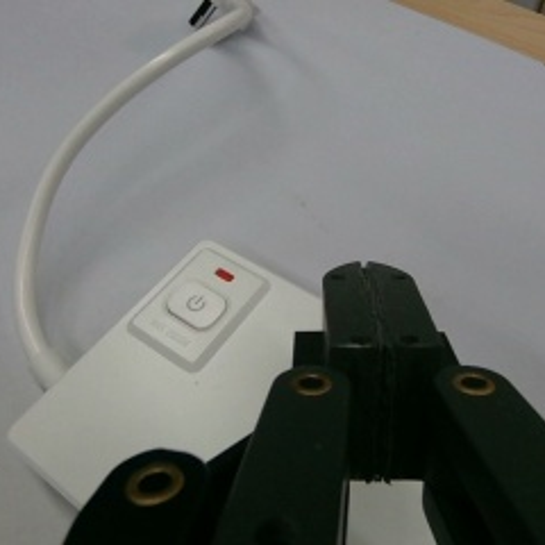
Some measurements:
Q: What's the camera's distance to the power button? A rough figure will do. Spell it out.
A: Fifteen centimetres
Q: Let me know whether the power button exceeds 3 centimetres in width. (Y/N)
A: N
